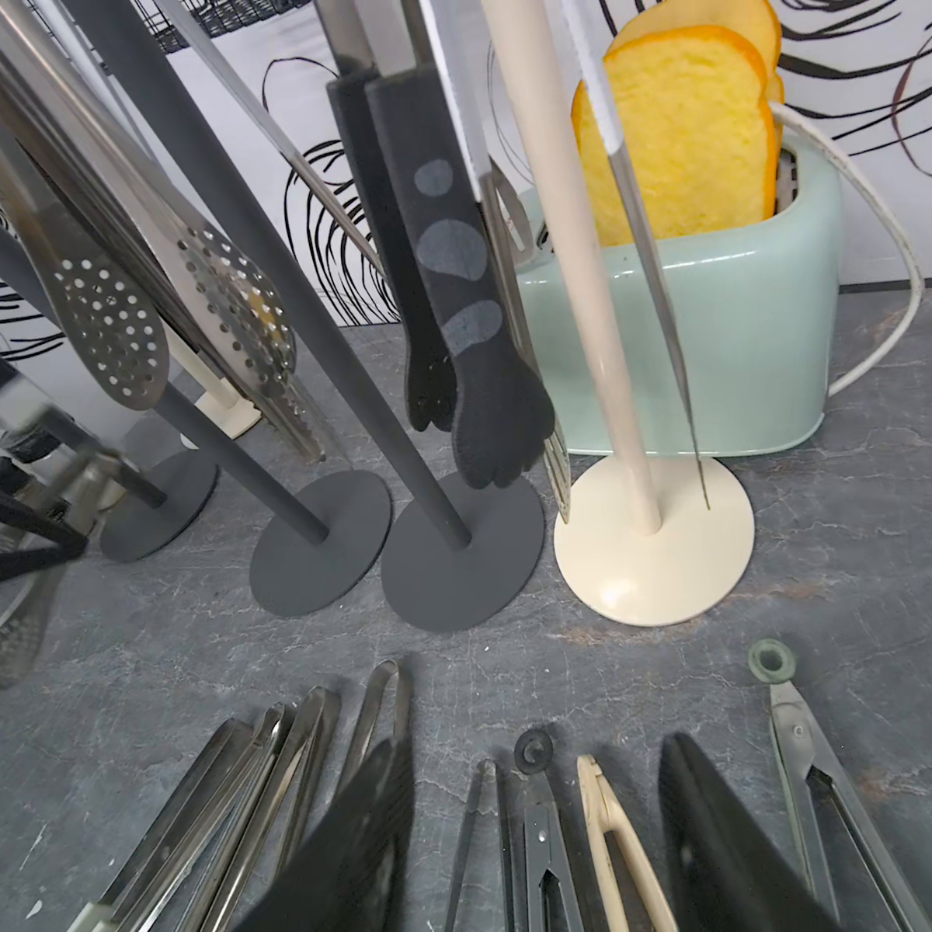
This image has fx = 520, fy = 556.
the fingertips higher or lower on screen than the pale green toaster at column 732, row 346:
lower
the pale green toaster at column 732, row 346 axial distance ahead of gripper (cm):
24
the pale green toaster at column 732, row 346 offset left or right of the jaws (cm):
right: 11
